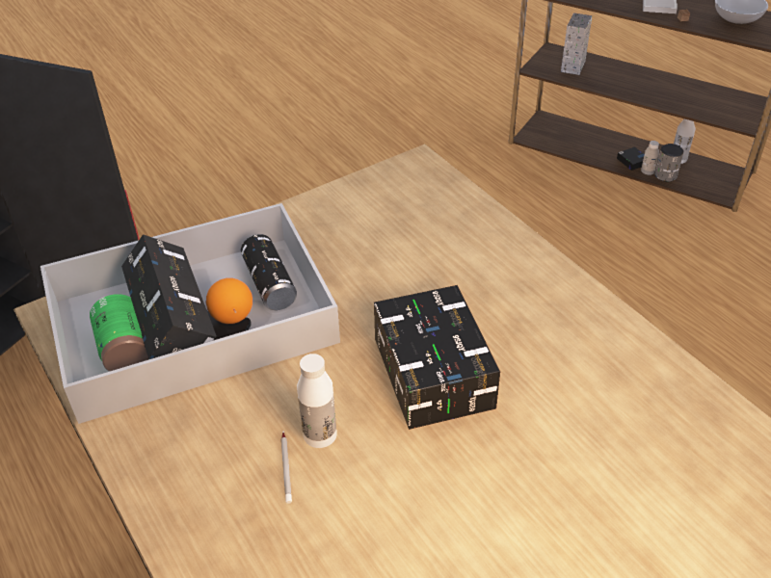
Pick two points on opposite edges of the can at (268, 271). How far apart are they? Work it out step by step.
Real size ≈ 5.0 cm
Opposite edges: (253, 279), (283, 264)
Size in the image = sqrt((283 - 253)^2 + (279 - 264)^2) = 34 px
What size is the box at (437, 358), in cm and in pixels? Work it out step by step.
Real size ≈ 18.7 cm
Opposite edges: (422, 292), (452, 419)
Size in the image = sqrt((452 - 422)^2 + (419 - 292)^2) = 130 px
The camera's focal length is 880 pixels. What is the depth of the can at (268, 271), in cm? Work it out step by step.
Depth = focal length * real size / size in the image = 880 * 5.0 / 34 = 129.4 cm
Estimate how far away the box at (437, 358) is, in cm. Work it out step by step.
Depth = focal length * real size / size in the image = 880 * 18.7 / 130 = 126.6 cm
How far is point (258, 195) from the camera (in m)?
2.963
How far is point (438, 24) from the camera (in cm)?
383.8
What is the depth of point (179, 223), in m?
2.857
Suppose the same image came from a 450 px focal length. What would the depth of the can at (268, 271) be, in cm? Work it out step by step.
Depth = focal length * real size / size in the image = 450 * 5.0 / 34 = 66.2 cm
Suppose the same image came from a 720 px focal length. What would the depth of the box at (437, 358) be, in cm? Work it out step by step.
Depth = focal length * real size / size in the image = 720 * 18.7 / 130 = 103.6 cm
